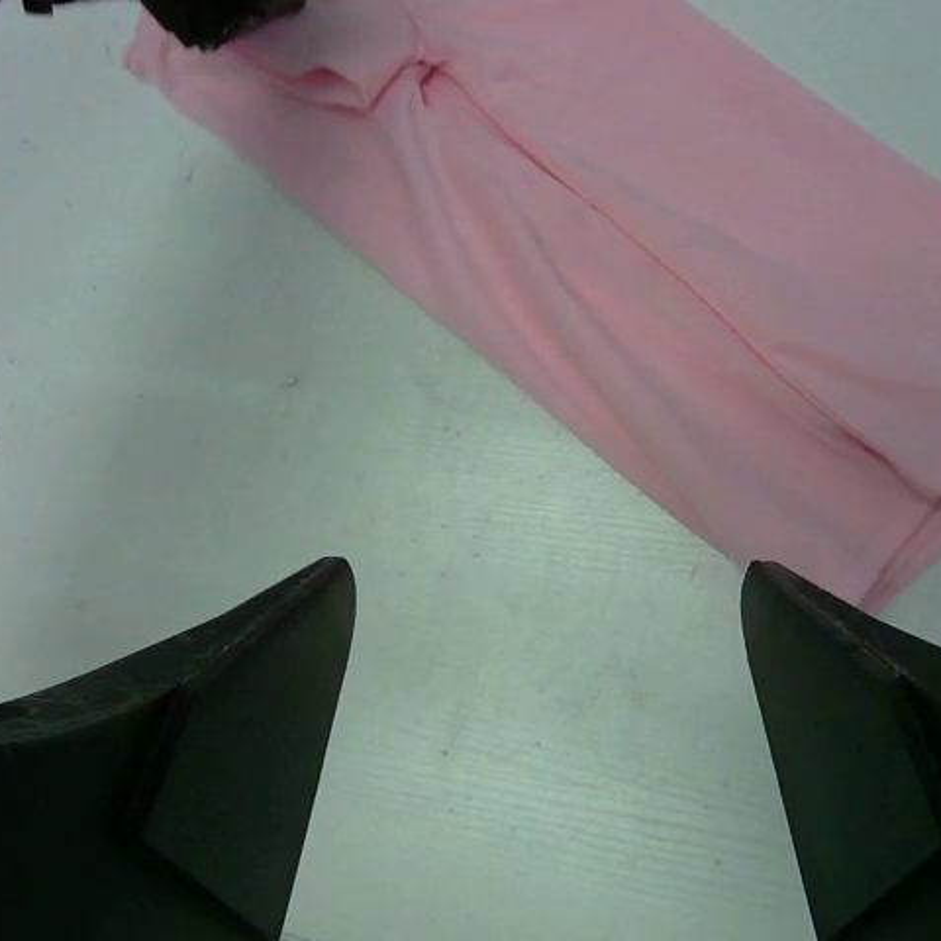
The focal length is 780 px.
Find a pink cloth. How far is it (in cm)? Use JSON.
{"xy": [792, 338], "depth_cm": 37.7}
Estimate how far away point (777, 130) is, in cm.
39.8
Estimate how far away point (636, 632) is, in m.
0.373
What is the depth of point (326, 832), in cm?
39.6
